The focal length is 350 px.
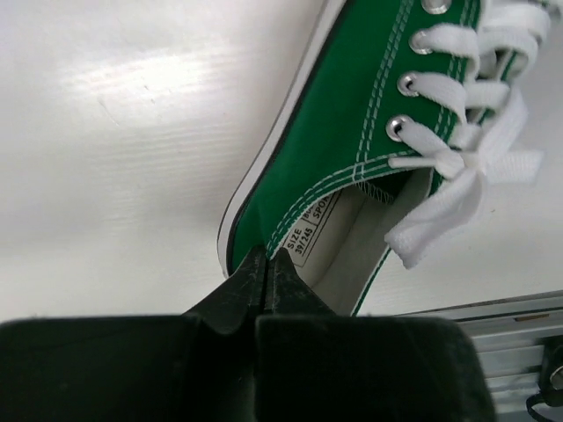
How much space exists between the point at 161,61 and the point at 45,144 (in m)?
0.10

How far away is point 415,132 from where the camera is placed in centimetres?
13.2

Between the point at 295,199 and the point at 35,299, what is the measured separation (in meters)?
0.24

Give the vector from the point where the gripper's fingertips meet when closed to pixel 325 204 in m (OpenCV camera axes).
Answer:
(0.029, -0.023, 0.048)

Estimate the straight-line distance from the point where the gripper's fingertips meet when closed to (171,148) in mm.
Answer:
123

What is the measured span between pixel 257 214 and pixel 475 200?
0.286 ft

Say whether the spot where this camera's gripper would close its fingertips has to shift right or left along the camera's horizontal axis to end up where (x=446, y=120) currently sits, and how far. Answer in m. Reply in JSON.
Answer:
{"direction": "right", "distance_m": 0.070}

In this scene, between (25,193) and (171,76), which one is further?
(25,193)

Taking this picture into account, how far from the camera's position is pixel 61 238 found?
24.7 centimetres

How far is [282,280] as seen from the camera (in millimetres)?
102

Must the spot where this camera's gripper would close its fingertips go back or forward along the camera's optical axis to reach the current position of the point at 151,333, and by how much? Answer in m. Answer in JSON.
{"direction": "back", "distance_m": 0.116}

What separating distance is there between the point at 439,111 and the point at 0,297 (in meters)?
0.32

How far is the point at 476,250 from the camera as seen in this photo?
0.874ft

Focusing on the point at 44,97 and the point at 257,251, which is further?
the point at 44,97

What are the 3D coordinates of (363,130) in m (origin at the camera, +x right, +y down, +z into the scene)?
(0.033, -0.035, 0.141)

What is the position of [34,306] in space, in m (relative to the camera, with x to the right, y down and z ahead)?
(-0.193, 0.070, 0.264)

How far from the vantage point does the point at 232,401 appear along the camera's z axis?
6.2 cm

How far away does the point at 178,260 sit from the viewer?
0.843 feet

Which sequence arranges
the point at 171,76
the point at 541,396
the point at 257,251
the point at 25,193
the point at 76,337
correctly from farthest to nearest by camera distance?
the point at 541,396 → the point at 25,193 → the point at 171,76 → the point at 257,251 → the point at 76,337

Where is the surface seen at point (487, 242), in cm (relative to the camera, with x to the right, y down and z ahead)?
(15.8, 2.0, 26.5)

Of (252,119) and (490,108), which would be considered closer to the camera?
(490,108)

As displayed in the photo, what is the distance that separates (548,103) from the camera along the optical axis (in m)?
0.23

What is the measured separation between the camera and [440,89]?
5.30 inches

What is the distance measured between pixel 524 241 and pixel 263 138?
21.7 cm

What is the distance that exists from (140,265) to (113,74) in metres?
0.13

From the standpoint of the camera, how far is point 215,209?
0.25 metres

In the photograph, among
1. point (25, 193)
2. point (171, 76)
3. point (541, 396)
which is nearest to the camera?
point (171, 76)
